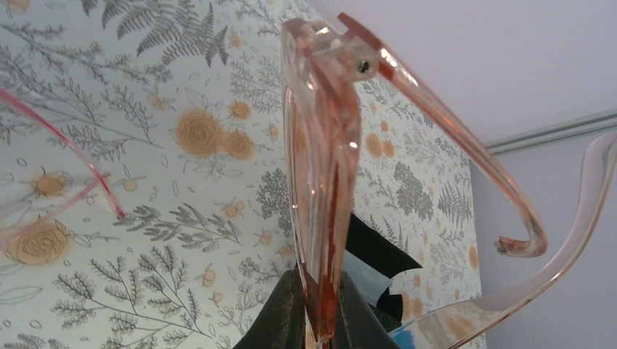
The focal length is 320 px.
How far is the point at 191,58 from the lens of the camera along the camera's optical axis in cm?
30.5

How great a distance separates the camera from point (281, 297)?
7.3cm

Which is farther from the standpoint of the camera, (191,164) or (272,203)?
(272,203)

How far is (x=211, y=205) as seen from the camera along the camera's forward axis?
286 millimetres

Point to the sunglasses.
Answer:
(320,145)

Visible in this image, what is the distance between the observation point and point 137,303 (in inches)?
9.04

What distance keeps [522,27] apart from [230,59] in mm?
425

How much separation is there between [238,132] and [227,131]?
0.012 metres

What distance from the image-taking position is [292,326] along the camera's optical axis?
0.065 m

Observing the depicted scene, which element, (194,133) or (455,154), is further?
(455,154)

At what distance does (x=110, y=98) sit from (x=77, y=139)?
0.043m

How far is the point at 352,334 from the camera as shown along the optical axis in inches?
2.28

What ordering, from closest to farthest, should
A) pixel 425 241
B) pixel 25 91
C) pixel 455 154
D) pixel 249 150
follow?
pixel 25 91 → pixel 249 150 → pixel 425 241 → pixel 455 154

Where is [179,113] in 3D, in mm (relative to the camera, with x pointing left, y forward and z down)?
(118, 284, -54)

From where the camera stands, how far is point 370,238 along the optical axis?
1.169 ft

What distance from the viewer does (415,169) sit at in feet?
1.851

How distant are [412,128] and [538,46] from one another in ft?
0.737

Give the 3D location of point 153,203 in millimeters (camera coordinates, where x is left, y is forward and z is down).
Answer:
(126, 252, 24)
